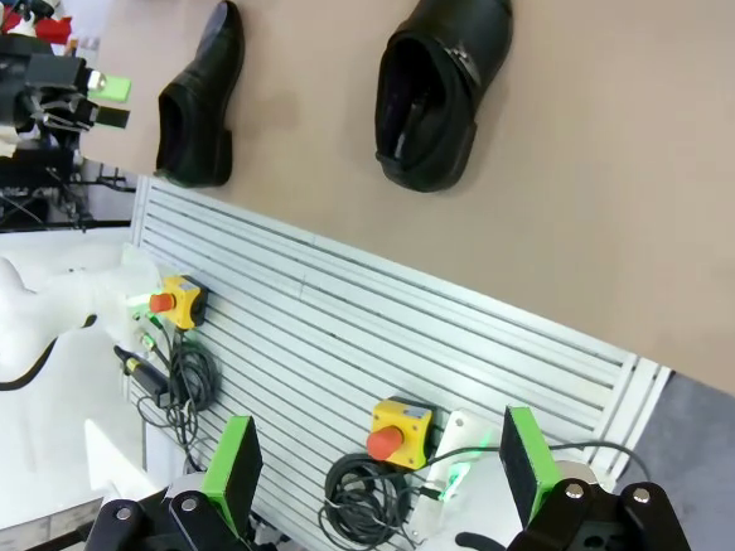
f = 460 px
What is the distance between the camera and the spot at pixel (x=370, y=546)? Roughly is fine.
Approximately 66 centimeters.
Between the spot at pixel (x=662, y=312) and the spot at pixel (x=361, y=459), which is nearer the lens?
The spot at pixel (x=662, y=312) is nearer.
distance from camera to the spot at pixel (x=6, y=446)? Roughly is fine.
That's 143 centimeters.
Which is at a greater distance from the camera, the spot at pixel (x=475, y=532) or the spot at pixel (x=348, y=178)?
It would be the spot at pixel (x=348, y=178).
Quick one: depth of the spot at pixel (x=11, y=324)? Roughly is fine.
59 centimeters from the camera.
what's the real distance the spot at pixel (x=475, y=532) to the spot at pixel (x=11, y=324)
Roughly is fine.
Approximately 74 centimeters.
